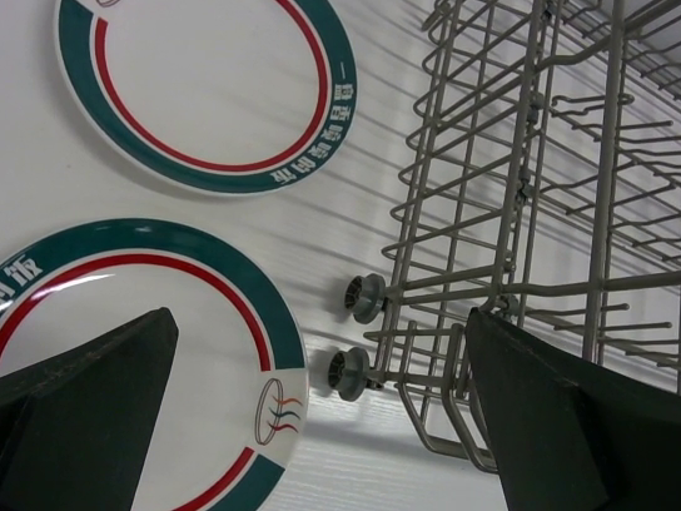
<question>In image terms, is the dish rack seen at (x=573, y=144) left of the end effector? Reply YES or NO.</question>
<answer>NO</answer>
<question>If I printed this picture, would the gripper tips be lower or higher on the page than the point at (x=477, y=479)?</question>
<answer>higher</answer>
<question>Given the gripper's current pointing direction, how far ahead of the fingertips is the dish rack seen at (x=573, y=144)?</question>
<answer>0.320 m</answer>
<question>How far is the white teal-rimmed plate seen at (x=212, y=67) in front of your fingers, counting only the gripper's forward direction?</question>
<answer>0.242 m</answer>
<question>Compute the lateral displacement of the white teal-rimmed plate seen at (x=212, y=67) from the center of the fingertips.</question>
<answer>0.081 m to the left</answer>
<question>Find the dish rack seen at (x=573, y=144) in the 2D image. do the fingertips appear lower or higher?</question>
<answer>lower</answer>
